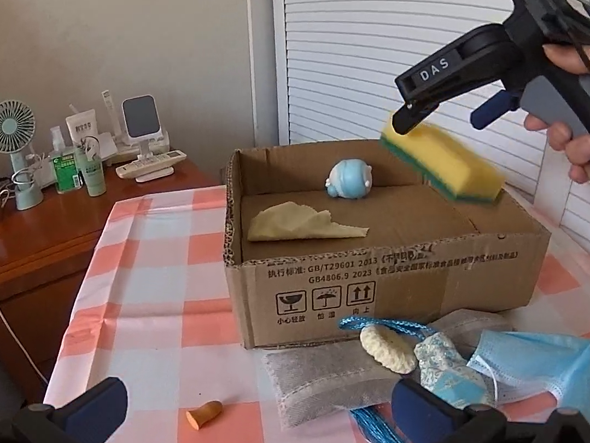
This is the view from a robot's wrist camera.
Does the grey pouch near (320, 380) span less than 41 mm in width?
No
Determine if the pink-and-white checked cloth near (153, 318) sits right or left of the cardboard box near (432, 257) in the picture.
Left
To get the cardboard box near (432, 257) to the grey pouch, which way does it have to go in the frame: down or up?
Down
